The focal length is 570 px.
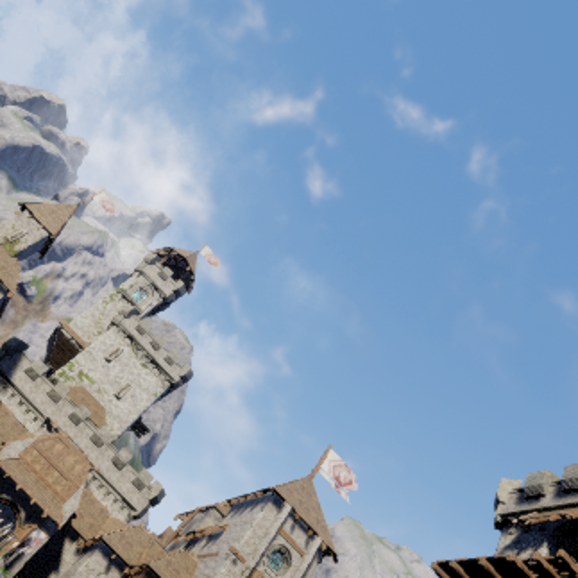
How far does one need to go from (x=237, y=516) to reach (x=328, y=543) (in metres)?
7.05

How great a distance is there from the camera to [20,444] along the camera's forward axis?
37.4 metres

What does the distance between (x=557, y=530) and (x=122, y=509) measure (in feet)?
128

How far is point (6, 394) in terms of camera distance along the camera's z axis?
52222 millimetres

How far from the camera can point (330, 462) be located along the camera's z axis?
48.3 m

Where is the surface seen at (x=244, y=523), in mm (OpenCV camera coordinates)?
(-3301, 16942, 39652)

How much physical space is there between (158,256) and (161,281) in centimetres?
361

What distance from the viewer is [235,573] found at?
36186 millimetres

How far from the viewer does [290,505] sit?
4016cm

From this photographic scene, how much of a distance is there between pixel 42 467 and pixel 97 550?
6.77 metres

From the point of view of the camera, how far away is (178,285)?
77.8 meters

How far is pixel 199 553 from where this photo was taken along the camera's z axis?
4079 cm

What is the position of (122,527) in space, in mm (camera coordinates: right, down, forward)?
(-12839, 18375, 42017)

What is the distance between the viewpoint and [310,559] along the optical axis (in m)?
39.1

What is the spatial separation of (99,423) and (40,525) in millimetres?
24045

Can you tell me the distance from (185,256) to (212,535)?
45.2m

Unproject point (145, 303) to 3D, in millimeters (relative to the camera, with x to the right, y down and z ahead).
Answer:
(-18981, 2241, 74446)

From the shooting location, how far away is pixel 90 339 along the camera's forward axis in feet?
222
